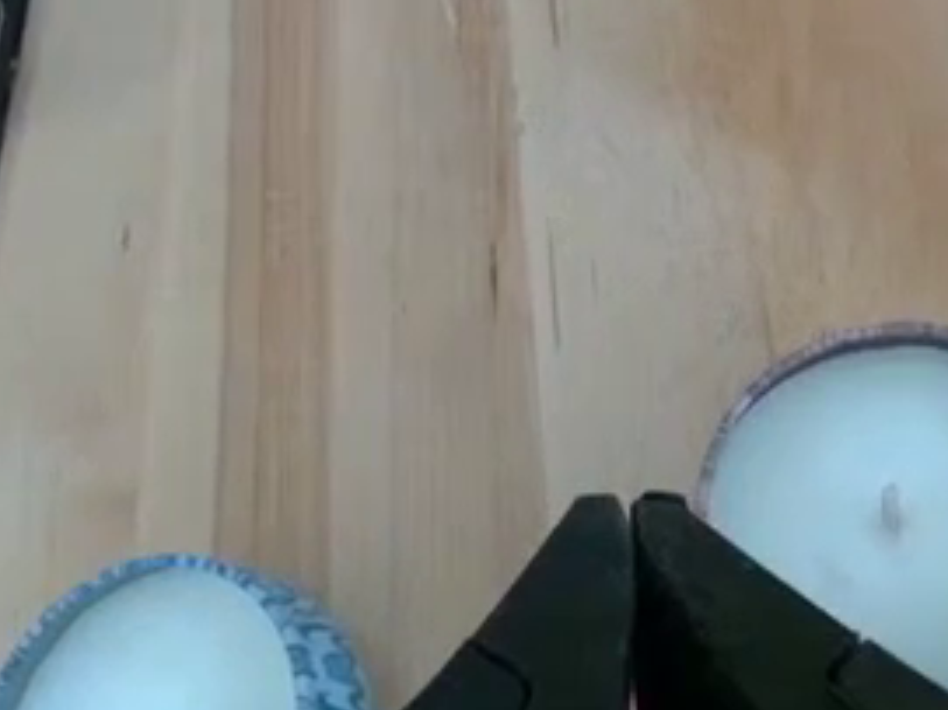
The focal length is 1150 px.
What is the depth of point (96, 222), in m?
0.277
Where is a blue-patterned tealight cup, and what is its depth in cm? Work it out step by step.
Pixel: (176, 683)
Endpoints: (1, 673), (362, 673)
Span in pixels = 362 − 1 = 361 px
Physical span ≈ 6.1 cm
Depth = focal length × physical span / span in pixels = 1150 × 6.1 / 361 = 19.4 cm
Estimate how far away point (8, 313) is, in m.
0.271
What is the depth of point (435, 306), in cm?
24.0
